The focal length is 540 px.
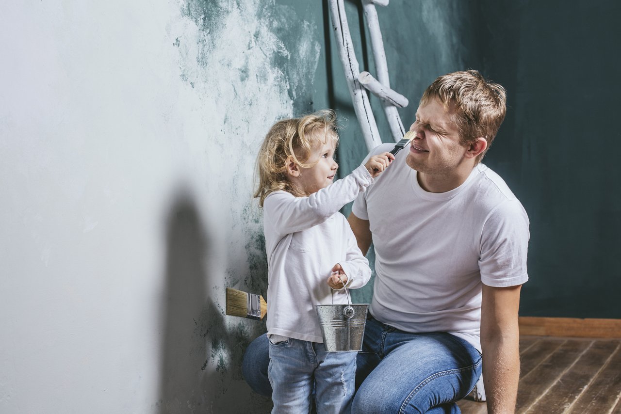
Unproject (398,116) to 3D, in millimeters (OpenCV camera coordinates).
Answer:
(391, -406, 2422)

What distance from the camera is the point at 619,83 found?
3430mm

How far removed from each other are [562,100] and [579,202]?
68 centimetres

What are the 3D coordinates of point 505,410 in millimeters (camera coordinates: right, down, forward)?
(532, 557, 1480)

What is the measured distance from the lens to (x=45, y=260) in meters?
1.04

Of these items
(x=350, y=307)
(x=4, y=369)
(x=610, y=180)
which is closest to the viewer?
(x=4, y=369)

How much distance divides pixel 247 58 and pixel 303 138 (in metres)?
0.36

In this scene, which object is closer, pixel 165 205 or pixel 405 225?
pixel 165 205

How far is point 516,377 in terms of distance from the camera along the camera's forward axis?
150cm

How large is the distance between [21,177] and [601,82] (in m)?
3.53

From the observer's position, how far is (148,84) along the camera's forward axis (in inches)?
51.3

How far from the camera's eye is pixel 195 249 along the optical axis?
1447 millimetres

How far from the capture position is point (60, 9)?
109 cm

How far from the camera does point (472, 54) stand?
377 cm

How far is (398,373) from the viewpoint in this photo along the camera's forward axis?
1.43m

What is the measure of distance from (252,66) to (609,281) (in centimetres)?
294

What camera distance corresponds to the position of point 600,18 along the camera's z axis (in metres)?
3.47

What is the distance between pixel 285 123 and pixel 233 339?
2.15 feet

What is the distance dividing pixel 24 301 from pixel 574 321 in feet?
11.4

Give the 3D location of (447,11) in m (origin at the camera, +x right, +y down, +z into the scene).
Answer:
(0.87, -1.24, 3.44)

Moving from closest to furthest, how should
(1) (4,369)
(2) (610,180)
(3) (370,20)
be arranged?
(1) (4,369) → (3) (370,20) → (2) (610,180)

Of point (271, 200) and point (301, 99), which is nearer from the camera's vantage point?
point (271, 200)

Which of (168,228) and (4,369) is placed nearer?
(4,369)
